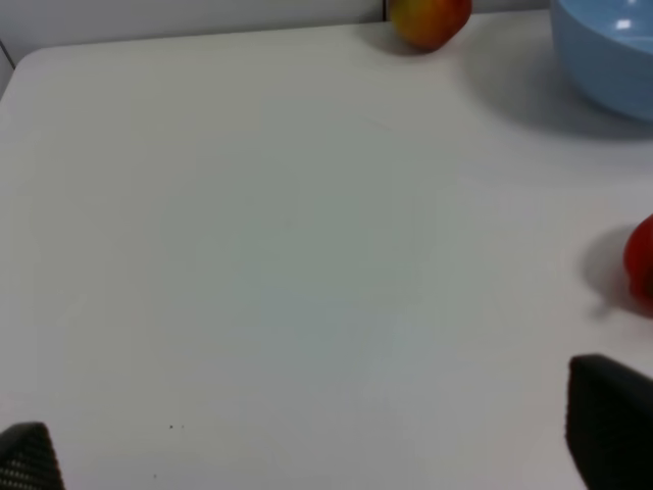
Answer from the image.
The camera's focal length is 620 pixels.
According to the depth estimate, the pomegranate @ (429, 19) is 21.7 inches from the camera.
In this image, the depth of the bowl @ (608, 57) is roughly 17.8 inches.
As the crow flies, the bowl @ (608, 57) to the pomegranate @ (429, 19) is 6.4 inches.
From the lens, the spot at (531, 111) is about 20.6 inches away.
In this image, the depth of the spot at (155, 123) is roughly 21.3 inches.
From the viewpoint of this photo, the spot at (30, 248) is 17.9 inches away.
